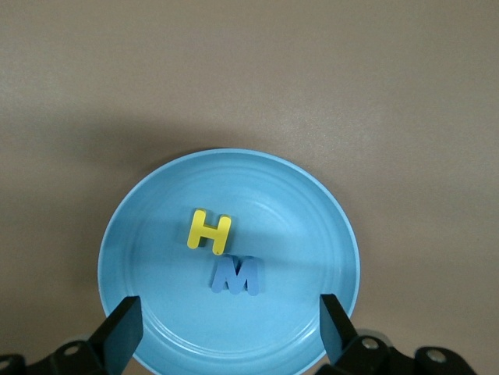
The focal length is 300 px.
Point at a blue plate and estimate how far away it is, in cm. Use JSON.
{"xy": [141, 212], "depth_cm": 22.6}
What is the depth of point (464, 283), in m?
0.26
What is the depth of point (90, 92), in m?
0.23
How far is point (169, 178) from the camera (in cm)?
22.0
